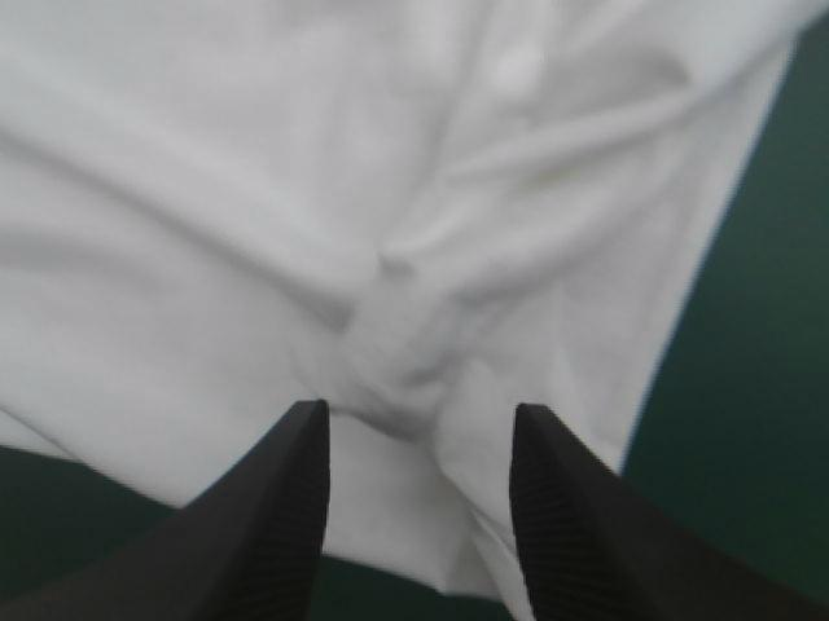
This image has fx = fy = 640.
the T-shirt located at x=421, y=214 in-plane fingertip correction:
Right: 1 mm and up: 28 mm
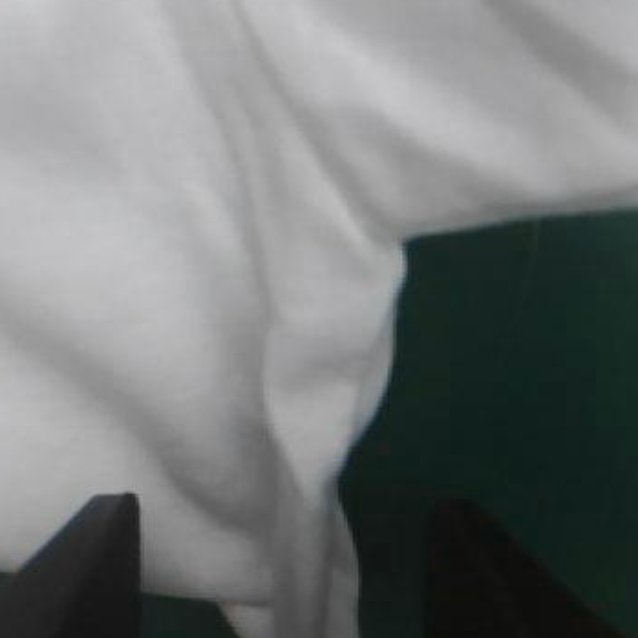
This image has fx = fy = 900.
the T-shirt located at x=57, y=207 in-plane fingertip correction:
Left: 29 mm and up: 46 mm
